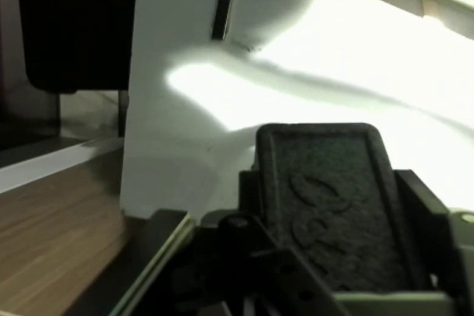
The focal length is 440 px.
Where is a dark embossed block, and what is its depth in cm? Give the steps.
Location: (343, 222)
Edges: (257, 212), (400, 204)
Size in pixels = sqrt((400 - 257)^2 + (212 - 204)^2) = 143 px
True size: about 4.8 cm
Distance from the camera = focal length * true size / size in pixels = 440 * 4.8 / 143 = 14.8 cm
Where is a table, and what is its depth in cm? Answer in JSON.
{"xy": [175, 116], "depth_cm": 33.1}
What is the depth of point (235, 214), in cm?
12.7
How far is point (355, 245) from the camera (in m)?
0.138
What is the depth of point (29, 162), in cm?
109.6
